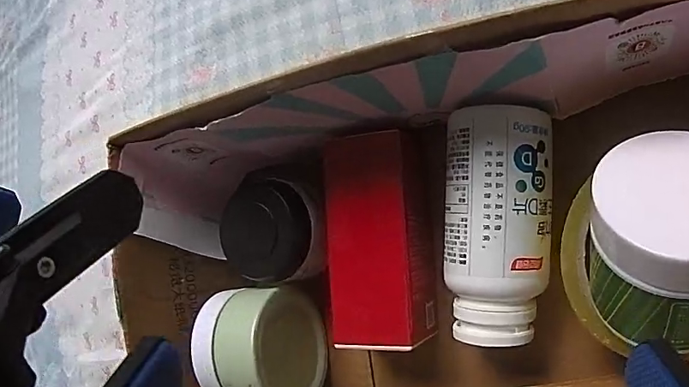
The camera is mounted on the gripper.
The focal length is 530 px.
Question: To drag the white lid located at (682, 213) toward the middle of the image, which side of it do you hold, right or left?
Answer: left

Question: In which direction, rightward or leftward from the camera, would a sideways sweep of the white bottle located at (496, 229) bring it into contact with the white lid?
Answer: rightward

